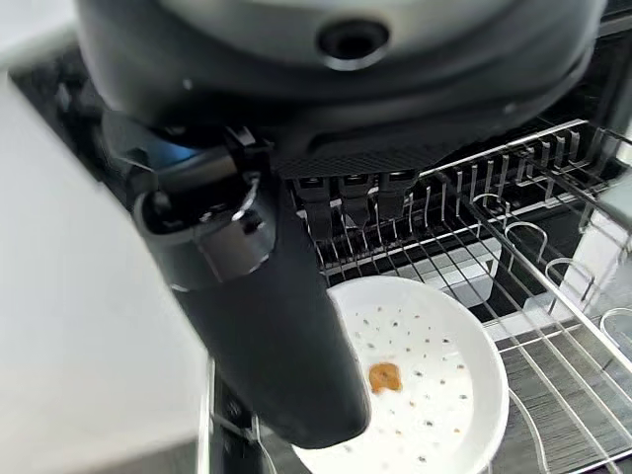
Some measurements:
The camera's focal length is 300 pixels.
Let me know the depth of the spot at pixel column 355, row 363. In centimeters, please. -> ~7.7 cm
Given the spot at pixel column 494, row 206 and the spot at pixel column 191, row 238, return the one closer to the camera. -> the spot at pixel column 191, row 238
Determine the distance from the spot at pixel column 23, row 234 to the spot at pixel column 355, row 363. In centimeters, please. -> ~32.7 cm
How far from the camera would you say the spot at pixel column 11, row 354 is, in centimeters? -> ~34.0 cm
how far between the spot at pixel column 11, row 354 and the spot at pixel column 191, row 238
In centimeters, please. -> ~46.4 cm
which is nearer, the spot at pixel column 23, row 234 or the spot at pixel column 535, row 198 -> the spot at pixel column 23, row 234
